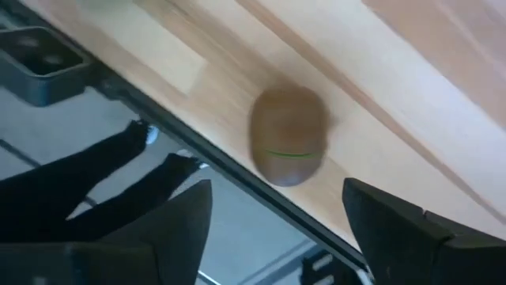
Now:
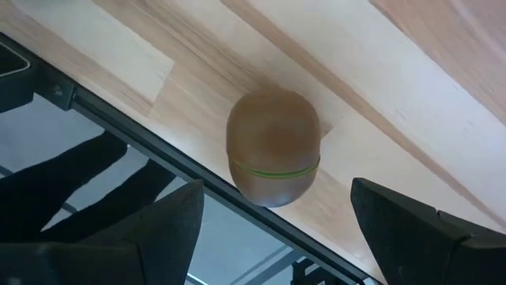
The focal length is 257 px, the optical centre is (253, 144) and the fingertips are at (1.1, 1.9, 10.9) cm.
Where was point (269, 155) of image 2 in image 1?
[283, 139]
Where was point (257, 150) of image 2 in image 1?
[274, 135]
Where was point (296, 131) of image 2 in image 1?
[307, 120]
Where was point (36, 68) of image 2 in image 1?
[91, 65]
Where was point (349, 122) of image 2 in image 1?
[357, 117]
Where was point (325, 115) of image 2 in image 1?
[334, 109]
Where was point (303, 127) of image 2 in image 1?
[313, 119]
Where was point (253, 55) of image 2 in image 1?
[273, 56]
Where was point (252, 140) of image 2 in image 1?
[270, 126]
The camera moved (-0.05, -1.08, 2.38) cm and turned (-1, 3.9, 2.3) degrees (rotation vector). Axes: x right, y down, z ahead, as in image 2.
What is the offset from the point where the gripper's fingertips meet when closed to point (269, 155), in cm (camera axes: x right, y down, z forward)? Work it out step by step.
Match in image 1: (283, 139)
Lens distortion: small
Without the rotation = (283, 139) rotated by (1, -3.9, -2.3) degrees = (265, 134)
Parallax in y = 134 - 155 = -21 px
Pixels from centre = 134 - 144 = -10 px
Depth = (focal length × move down - pixels from centre × move ahead) / parallax = (257 × (-1.08) - (-10) × 2.38) / (-21) = (-277.56 - (-23.8)) / (-21) = -253.76 / (-21) = 12.1 cm
Right of the camera = (x - centre x) × depth / focal length = (269 - 253) × 12.1 / 257 = 0.8 cm
Down from the camera = (y - centre y) × depth / focal length = (155 - 144) × 12.1 / 257 = 0.5 cm
Offset = (right, down, depth) - fingertips = (0.8, 0.5, 12.1) - (1.1, 1.9, 10.9) = (-0.3, -1.4, 1.2) cm
Would the fingertips close on that exact spot? no
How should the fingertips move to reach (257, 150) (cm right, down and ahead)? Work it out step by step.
Match in image 1: (274, 135)
Lens distortion: small
Without the rotation = (274, 135) rotated by (1, -3.9, -2.3) degrees = (256, 130)
Parallax in y = 130 - 150 = -20 px
Pixels from centre = 130 - 144 = -14 px
Depth = (focal length × move down - pixels from centre × move ahead) / parallax = (257 × (-1.08) - (-14) × 2.38) / (-20) = (-277.56 - (-33.32)) / (-20) = -244.24 / (-20) = 12.2 cm
Right of the camera = (x - centre x) × depth / focal length = (257 - 253) × 12.2 / 257 = 0.2 cm
Down from the camera = (y - centre y) × depth / focal length = (150 - 144) × 12.2 / 257 = 0.3 cm
Offset = (right, down, depth) - fingertips = (0.2, 0.3, 12.2) - (1.1, 1.9, 10.9) = (-0.9, -1.6, 1.3) cm
Would the fingertips close on that exact spot? no
